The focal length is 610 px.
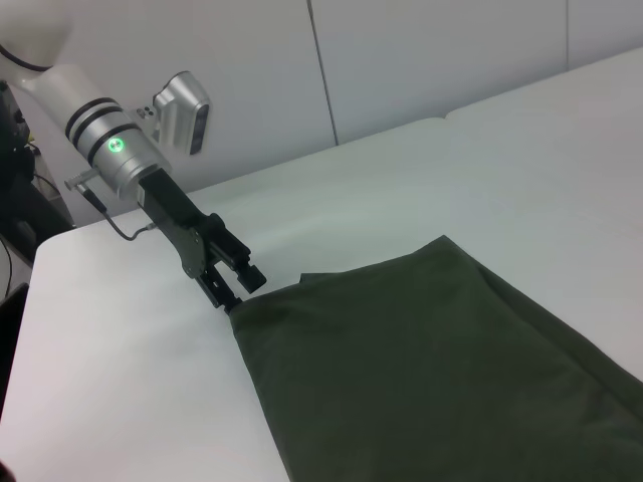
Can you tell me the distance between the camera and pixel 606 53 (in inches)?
38.68

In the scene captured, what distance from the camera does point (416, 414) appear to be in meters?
0.437

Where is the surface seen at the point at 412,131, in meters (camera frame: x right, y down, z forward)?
(0.125, -0.165, 0.898)

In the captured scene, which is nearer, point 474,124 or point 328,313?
point 328,313

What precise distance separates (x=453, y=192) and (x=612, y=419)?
358 mm

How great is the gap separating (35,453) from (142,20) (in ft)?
1.786

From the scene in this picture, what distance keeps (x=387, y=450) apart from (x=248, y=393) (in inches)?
5.27

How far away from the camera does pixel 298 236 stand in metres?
0.705

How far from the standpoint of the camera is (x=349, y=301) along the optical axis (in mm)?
552

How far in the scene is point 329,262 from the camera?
64.1 centimetres

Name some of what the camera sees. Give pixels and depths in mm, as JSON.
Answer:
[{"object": "pale wall", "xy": [422, 60], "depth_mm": 916}, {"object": "shirt", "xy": [422, 373], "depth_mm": 469}]

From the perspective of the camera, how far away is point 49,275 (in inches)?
29.54

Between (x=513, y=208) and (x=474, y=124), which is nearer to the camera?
(x=513, y=208)

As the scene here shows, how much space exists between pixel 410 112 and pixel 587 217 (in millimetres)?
412

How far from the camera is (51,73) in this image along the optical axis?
21.09 inches

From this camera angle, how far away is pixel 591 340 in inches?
18.16

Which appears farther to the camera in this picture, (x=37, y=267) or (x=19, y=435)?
(x=37, y=267)

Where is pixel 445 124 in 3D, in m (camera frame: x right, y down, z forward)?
(0.172, -0.174, 0.892)
